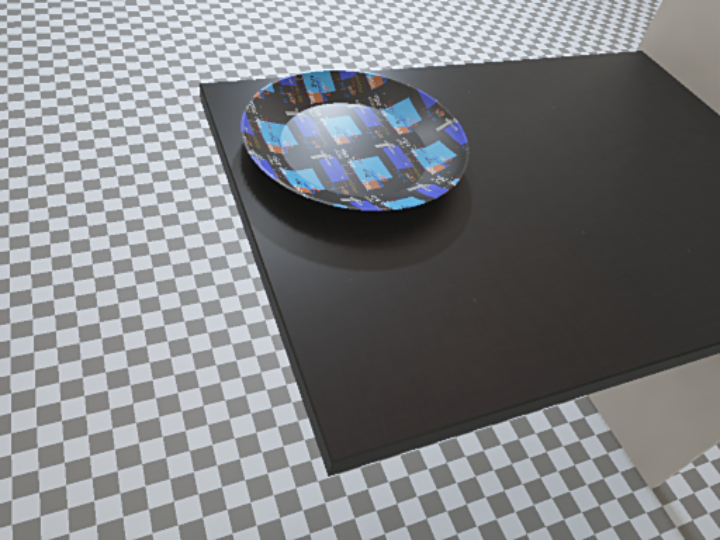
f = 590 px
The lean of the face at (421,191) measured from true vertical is 63 degrees.
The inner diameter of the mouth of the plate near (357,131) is 26.7 cm.
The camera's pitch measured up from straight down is 42 degrees.
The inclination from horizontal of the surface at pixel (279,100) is 27 degrees.
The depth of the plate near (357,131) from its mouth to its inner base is 2.3 cm.
